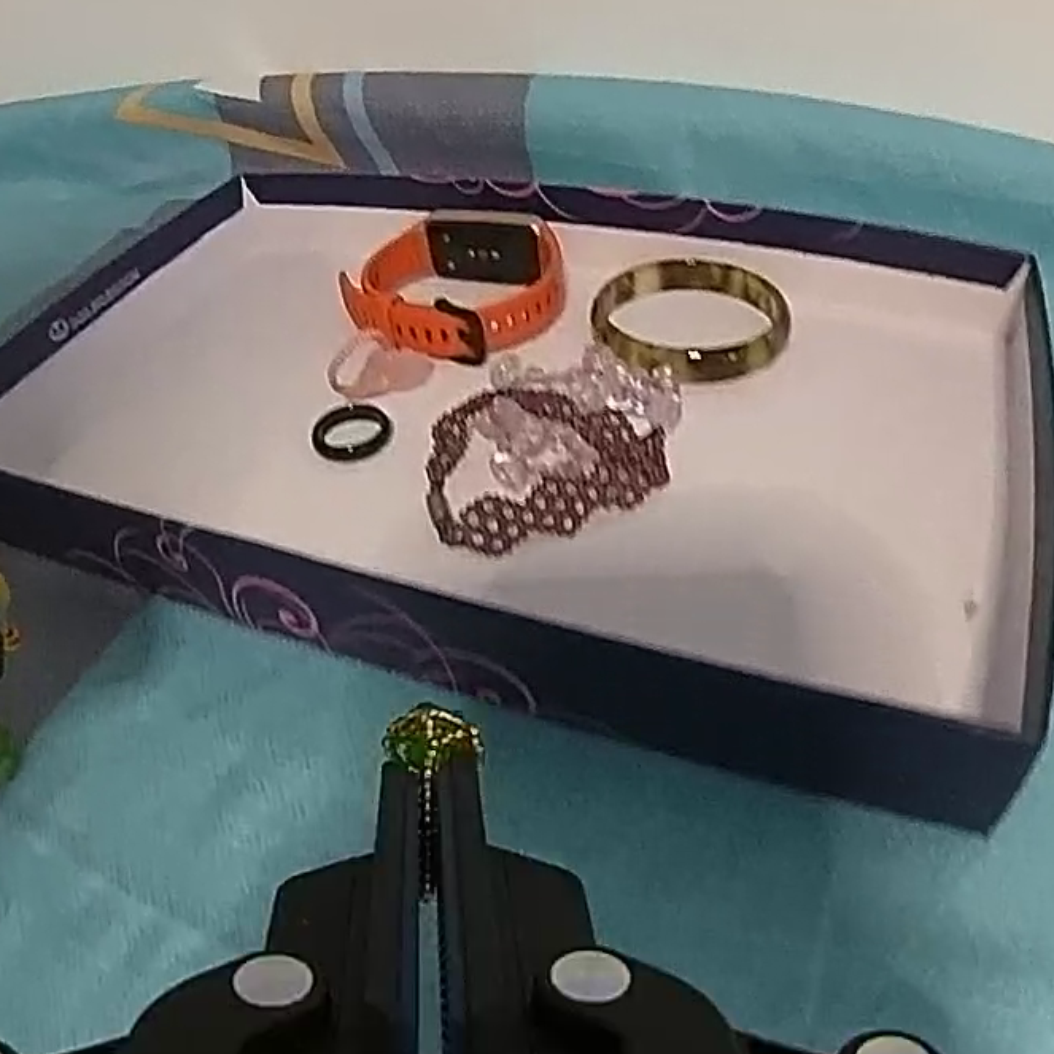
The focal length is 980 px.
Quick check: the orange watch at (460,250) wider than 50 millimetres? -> Yes.
